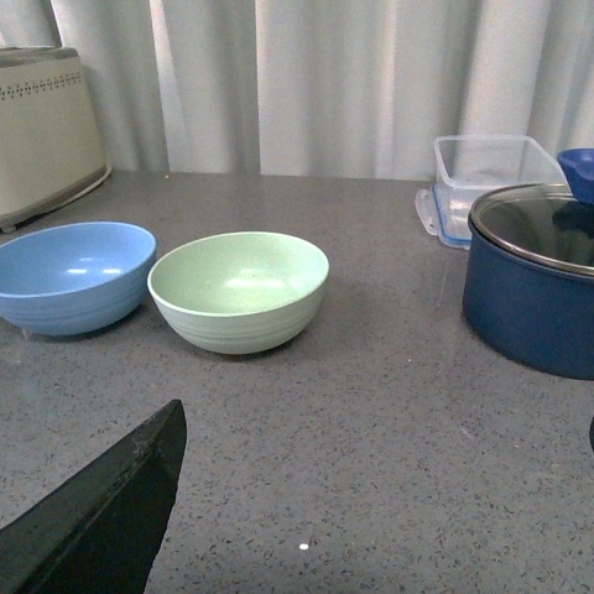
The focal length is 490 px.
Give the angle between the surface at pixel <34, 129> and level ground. 89 deg
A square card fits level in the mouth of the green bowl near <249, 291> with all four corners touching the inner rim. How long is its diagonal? 13cm
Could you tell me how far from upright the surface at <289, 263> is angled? 18 deg
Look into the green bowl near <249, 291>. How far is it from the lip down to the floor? 5cm
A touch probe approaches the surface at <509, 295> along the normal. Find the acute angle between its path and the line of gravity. 86 deg
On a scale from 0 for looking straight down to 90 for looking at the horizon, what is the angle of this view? 60 deg
